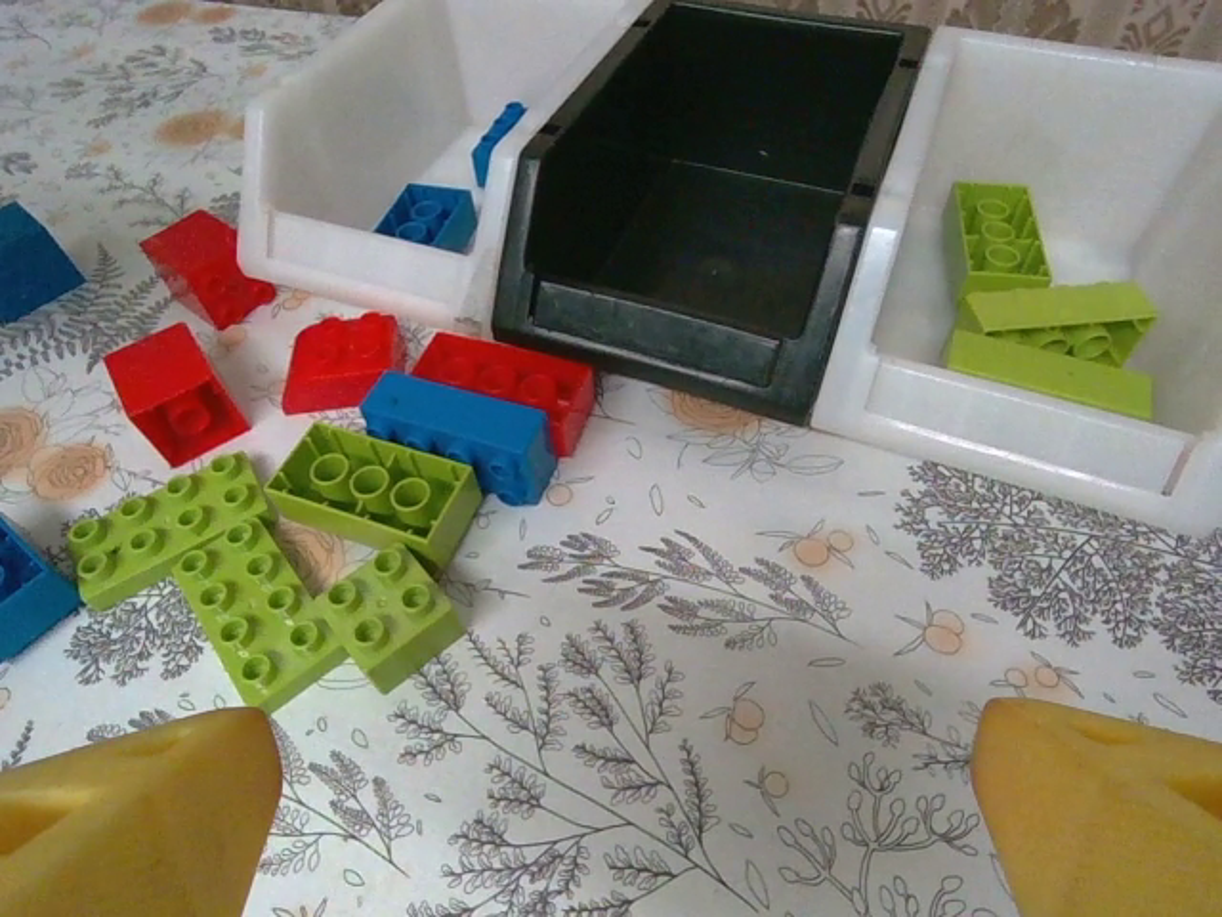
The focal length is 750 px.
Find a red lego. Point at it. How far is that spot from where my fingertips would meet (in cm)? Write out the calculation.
Where the fingertips would meet: pixel (626, 742), depth: about 9.3 cm
Red lego: pixel (176, 400), depth: about 27.1 cm
Forward = object depth - fingertip depth = 27.1 - 9.3 = 17.8 cm
Right of the fingertips: about -16.2 cm
Down from the fingertips: about -5.7 cm
Straight-line distance = sqrt(forward^2 + right^2 + down^2) = sqrt(17.8^2 + (-16.2)^2 + (-5.7)^2) = 24.7 cm
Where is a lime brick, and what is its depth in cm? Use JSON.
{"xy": [125, 549], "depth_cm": 25.1}
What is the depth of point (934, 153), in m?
0.328
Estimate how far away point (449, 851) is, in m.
0.200
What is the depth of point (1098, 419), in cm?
22.1
